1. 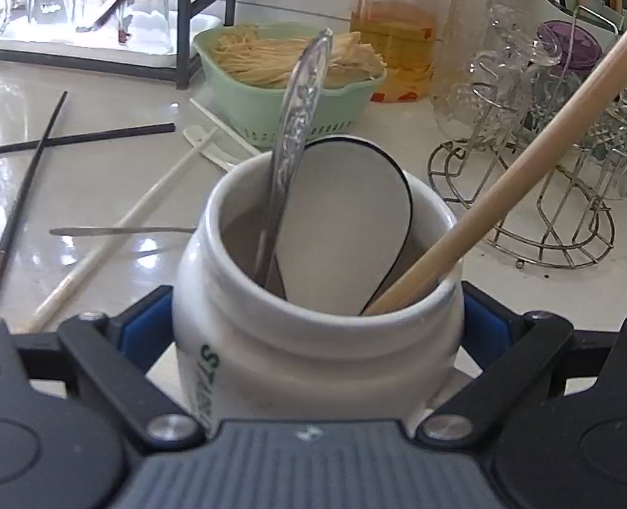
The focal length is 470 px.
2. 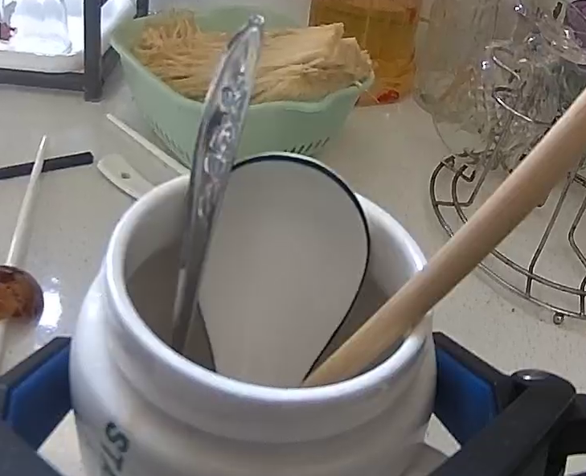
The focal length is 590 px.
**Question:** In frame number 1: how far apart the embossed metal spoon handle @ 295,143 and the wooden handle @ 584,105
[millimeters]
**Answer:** Approximately 70 mm

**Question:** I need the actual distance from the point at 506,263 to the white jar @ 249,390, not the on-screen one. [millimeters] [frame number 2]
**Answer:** Approximately 272 mm

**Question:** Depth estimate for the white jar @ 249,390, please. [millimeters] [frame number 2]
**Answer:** Approximately 84 mm

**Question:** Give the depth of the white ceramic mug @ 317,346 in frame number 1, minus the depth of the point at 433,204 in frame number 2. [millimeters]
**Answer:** -270 mm

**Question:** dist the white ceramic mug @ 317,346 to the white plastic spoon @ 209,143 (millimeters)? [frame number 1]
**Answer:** Approximately 293 mm

